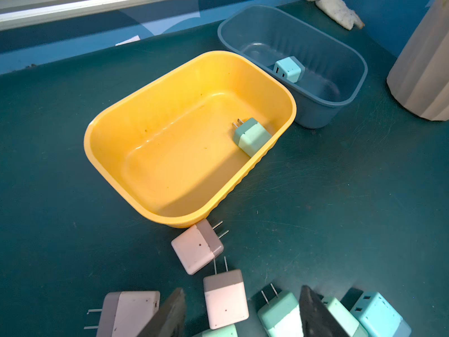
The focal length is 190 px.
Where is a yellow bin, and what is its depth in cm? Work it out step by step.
Pixel: (162, 149)
Edge pixels: (122, 196), (251, 62)
Span in the image = sqrt((251 - 122)^2 + (196 - 62)^2) = 186 px
Actual span ≈ 23.3 cm
Distance = focal length * actual span / span in the image = 190 * 23.3 / 186 = 23.8 cm
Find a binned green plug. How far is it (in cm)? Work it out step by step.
Pixel: (252, 136)
Edge pixels: (237, 145), (259, 123)
Span in the image = sqrt((259 - 237)^2 + (145 - 123)^2) = 31 px
Actual span ≈ 4.3 cm
Distance = focal length * actual span / span in the image = 190 * 4.3 / 31 = 26.4 cm
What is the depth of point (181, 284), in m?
0.205
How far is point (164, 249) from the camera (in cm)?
21.5
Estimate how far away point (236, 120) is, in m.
0.300
